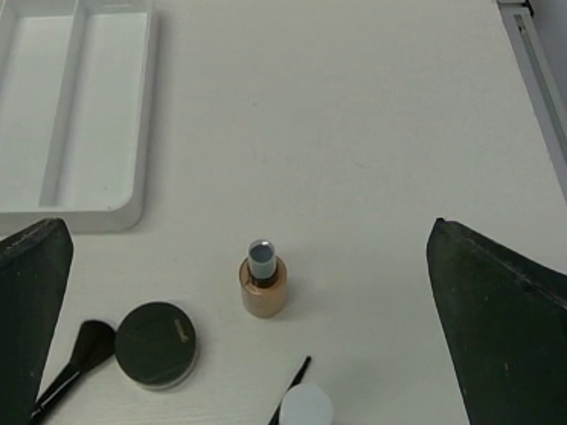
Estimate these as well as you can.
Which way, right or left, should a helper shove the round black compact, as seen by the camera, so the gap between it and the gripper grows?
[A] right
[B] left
B

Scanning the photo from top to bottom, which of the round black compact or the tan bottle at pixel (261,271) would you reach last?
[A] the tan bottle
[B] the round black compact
B

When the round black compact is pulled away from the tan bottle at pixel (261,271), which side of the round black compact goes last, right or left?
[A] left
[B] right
B

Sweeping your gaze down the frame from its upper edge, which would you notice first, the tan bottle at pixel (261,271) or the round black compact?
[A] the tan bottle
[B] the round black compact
A

